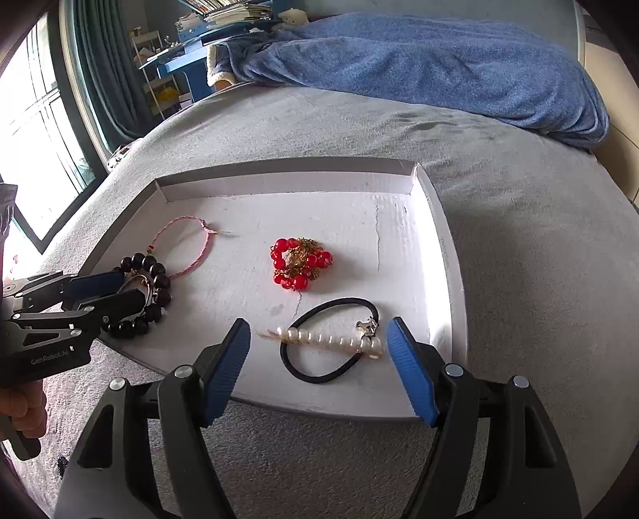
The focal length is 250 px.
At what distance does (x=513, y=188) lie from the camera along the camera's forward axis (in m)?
0.224

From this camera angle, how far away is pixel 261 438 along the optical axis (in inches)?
4.02

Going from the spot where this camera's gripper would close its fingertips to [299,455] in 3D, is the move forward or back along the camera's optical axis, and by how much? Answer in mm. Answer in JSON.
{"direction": "back", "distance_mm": 34}

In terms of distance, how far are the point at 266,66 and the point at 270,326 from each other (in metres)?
0.848

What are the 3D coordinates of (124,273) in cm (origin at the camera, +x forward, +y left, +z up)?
(18.0, 18.0, -1.1)

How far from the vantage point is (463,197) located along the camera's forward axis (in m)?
0.215

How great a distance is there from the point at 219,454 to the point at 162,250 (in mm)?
184

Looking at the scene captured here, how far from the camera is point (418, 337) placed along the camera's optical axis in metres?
0.129

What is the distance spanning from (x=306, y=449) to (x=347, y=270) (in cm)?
11.6

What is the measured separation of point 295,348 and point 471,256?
147 mm

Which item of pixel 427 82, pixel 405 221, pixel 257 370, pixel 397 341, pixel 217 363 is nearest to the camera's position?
pixel 217 363

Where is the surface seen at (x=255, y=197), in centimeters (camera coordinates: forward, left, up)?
(23.5, 6.1, 6.5)

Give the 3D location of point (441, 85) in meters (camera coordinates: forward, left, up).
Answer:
(0.479, -0.341, 0.484)

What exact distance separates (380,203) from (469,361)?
14.7 centimetres

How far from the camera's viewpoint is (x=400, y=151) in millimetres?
281

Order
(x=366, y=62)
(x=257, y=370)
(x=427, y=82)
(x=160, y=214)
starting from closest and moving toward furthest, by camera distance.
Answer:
(x=257, y=370)
(x=160, y=214)
(x=427, y=82)
(x=366, y=62)

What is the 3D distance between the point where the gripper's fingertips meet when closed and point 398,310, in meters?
0.051

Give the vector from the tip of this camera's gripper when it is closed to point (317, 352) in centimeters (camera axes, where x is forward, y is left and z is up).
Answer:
(0.2, 0.0, -1.4)

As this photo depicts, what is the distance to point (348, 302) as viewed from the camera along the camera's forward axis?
0.147 m

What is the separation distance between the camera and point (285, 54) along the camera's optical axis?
590mm

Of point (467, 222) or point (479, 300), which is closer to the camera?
point (479, 300)

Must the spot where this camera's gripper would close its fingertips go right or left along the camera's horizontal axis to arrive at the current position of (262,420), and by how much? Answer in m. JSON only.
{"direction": "left", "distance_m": 0.029}

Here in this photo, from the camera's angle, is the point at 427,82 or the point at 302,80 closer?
the point at 427,82

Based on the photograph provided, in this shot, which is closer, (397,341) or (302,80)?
(397,341)

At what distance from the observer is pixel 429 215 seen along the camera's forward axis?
159 mm

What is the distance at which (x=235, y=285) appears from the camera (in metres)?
0.168

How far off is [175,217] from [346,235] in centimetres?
18.5
